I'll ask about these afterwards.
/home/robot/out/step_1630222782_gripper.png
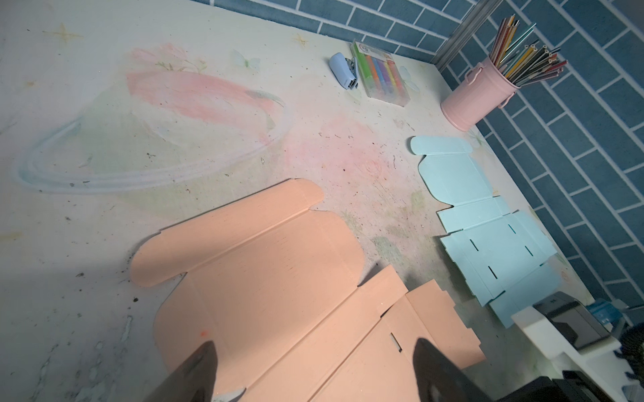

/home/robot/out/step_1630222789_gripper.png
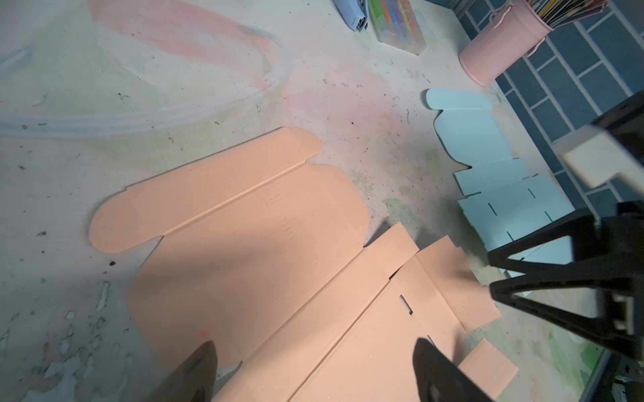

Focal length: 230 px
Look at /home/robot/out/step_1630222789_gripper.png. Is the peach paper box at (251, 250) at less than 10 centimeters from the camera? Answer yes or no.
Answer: no
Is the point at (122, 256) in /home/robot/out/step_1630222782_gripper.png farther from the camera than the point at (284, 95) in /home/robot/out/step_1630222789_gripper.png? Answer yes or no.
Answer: no
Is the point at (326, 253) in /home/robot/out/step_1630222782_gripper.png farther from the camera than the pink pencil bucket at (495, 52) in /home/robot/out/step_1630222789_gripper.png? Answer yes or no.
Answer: no
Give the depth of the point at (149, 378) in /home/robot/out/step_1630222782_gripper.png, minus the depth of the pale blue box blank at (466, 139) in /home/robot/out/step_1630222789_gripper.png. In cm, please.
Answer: -22.4 centimeters
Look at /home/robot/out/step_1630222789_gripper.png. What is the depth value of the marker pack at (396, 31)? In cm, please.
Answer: about 38.9 centimeters
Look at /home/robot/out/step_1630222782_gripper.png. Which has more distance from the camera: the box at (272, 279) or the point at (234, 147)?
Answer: the point at (234, 147)
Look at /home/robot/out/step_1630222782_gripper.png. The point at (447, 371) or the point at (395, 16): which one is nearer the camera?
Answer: the point at (447, 371)
